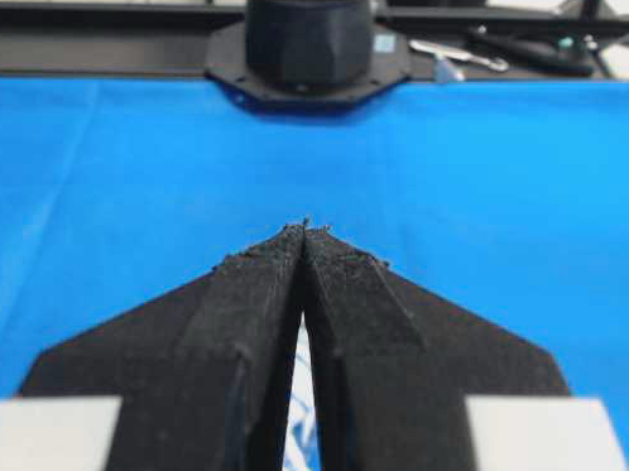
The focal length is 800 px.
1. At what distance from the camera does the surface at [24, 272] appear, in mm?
554 mm.
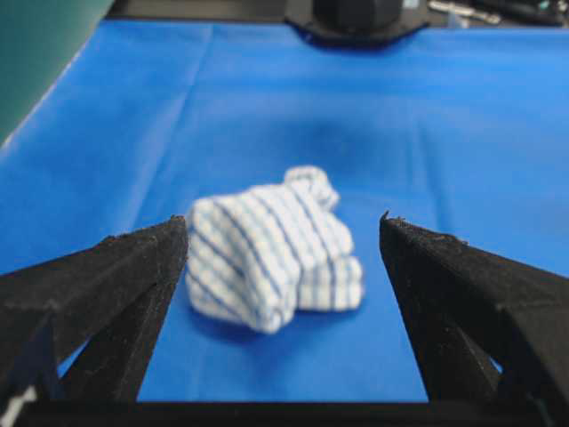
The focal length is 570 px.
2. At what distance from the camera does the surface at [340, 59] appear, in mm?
737 mm.
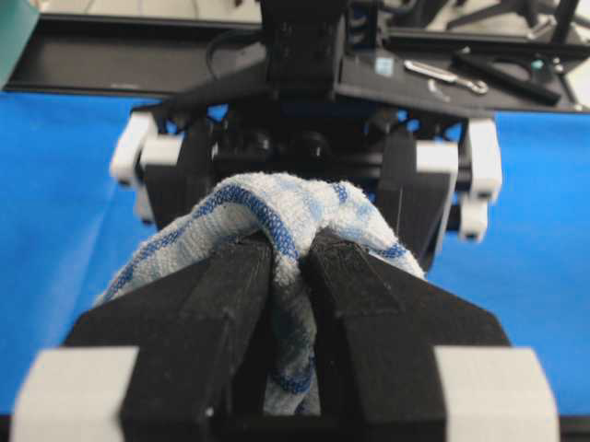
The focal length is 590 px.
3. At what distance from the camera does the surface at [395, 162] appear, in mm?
225 mm.
